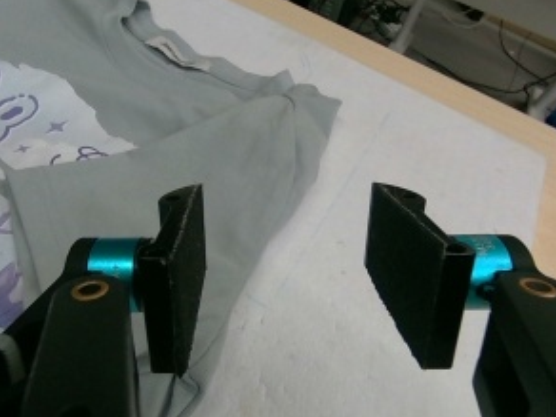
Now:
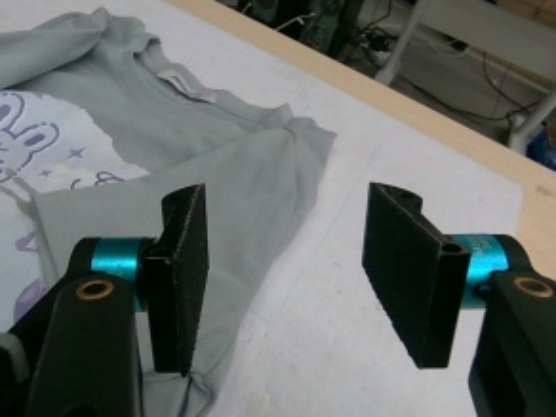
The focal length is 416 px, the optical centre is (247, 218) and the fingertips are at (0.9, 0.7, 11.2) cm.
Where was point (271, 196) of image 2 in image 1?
[267, 169]
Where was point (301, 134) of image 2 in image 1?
[302, 102]
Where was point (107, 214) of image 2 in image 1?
[89, 192]
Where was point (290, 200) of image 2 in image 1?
[289, 173]
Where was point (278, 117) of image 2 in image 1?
[278, 84]
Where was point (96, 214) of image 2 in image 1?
[76, 192]
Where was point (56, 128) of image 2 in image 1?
[34, 100]
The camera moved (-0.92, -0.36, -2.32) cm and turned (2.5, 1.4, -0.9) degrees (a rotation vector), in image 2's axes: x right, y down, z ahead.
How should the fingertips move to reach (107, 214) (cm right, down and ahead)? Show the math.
Same point in image 1: (89, 192)
Lens distortion: small
Without the rotation = (89, 192) rotated by (-2.5, -1.4, 0.9) degrees = (78, 207)
Parallax in x = 78 - 107 = -29 px
Pixels from centre = 78 - 247 = -169 px
Depth = (focal length × move right - pixels from centre × move ahead) / parallax = (416 × (-0.92) - (-169) × (-2.32)) / (-29) = (-382.72 - 392.08) / (-29) = -774.8 / (-29) = 26.7 cm
Right of the camera = (x - centre x) × depth / focal length = (107 - 247) × 26.7 / 416 = -9.0 cm
Down from the camera = (y - centre y) × depth / focal length = (214 - 218) × 26.7 / 416 = -0.3 cm
From the fingertips = (right, down, depth) - fingertips = (-9.0, -0.3, 26.7) - (0.9, 0.7, 11.2) = (-9.9, -1.0, 15.5) cm
Would the fingertips close on that exact spot? no
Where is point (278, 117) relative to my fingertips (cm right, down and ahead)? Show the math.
Same point in image 1: (278, 84)
Lens distortion: small, but the point shifts too little to triangulate reliably
Depth by eye ≈ 34.6 cm
Right of the camera = (x - centre x) × depth / focal length = (278 - 247) × 34.6 / 416 = 2.6 cm
Down from the camera = (y - centre y) × depth / focal length = (117 - 218) × 34.6 / 416 = -8.4 cm
From the fingertips = (right, down, depth) - fingertips = (2.6, -8.4, 34.6) - (0.9, 0.7, 11.2) = (1.7, -9.1, 23.4) cm
Would the fingertips close on that exact spot? no
